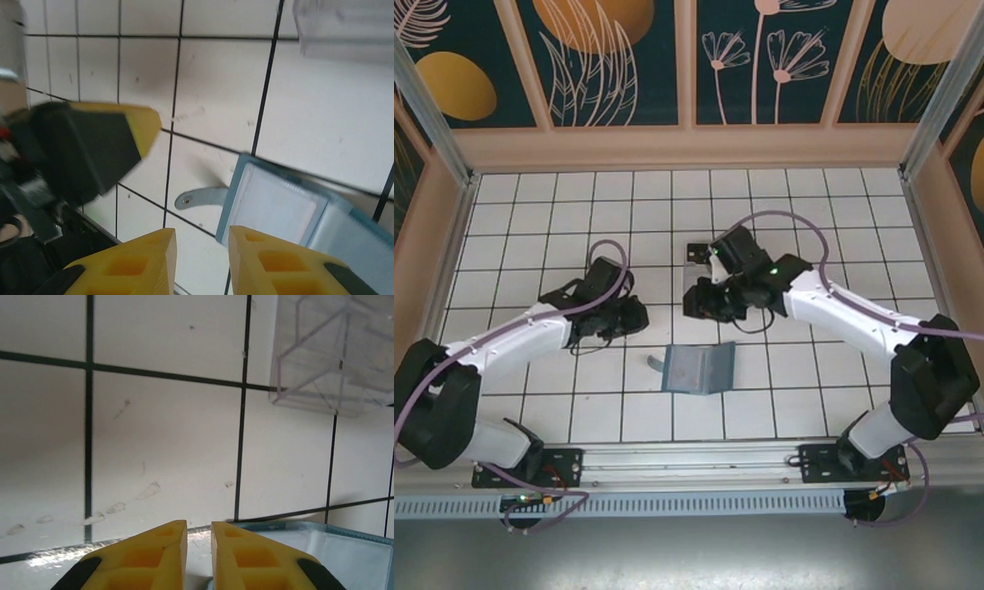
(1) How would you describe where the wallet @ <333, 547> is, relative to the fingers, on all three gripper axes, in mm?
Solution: right 113; down 96; forward 74
